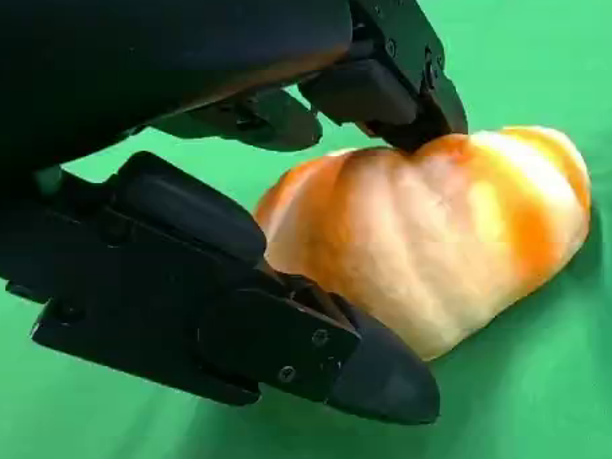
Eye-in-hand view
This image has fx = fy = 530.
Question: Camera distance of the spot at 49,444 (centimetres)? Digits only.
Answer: 17.0

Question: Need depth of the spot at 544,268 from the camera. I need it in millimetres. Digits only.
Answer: 138

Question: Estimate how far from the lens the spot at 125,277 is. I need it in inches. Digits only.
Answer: 3.4

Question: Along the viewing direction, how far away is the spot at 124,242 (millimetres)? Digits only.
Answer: 84

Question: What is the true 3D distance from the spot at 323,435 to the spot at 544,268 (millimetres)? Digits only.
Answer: 73

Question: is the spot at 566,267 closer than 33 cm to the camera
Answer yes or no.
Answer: Yes

